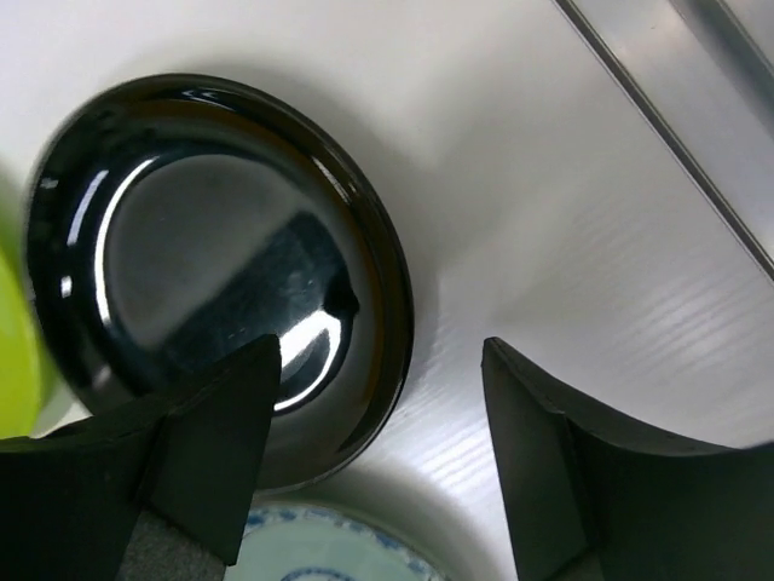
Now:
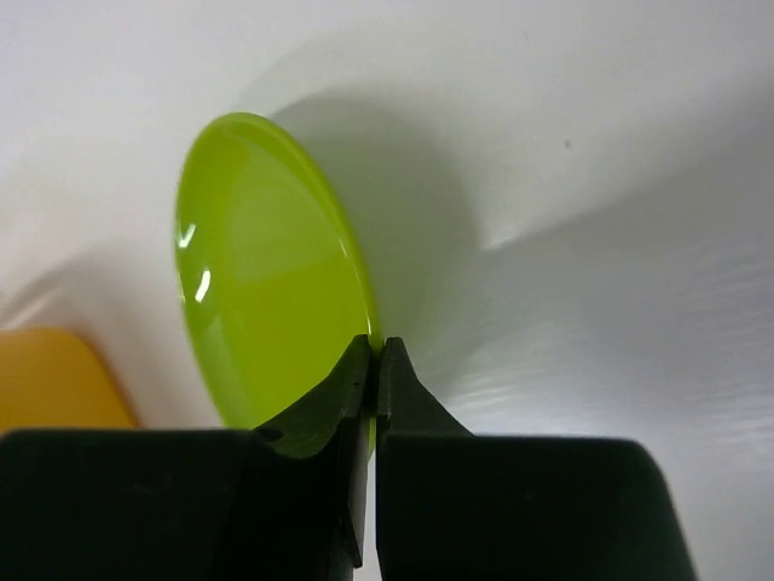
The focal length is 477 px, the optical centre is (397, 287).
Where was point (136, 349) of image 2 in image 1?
out of view
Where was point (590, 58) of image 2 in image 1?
out of view
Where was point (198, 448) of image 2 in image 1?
on the gripper
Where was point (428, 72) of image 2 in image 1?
out of view
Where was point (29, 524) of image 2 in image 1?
on the gripper
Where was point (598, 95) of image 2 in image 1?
out of view
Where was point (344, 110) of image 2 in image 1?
out of view
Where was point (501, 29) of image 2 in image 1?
out of view
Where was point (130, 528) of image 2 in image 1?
on the gripper
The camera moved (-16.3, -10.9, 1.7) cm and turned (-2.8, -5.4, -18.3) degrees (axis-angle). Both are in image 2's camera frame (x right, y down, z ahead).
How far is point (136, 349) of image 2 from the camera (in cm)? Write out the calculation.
Same point in image 1: out of view, so can't triangulate
Estimated depth ≈ 26.7 cm
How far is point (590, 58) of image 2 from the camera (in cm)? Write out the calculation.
Same point in image 1: out of view, so can't triangulate
Estimated depth ≈ 15.1 cm
